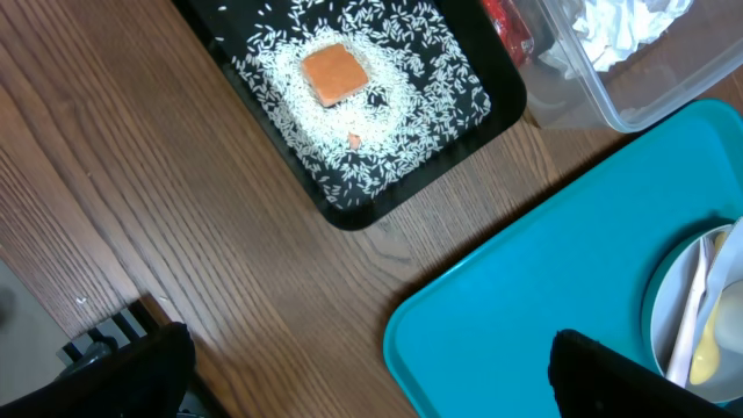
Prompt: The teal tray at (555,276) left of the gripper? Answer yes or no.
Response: no

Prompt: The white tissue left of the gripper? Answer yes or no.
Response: no

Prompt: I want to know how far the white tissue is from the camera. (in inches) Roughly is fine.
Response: 12 in

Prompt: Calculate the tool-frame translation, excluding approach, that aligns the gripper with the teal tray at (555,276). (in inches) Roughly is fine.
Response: 7 in right and 6 in down

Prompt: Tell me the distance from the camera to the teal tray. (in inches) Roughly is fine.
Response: 14 in

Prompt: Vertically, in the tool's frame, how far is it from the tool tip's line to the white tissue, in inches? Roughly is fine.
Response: 3 in up

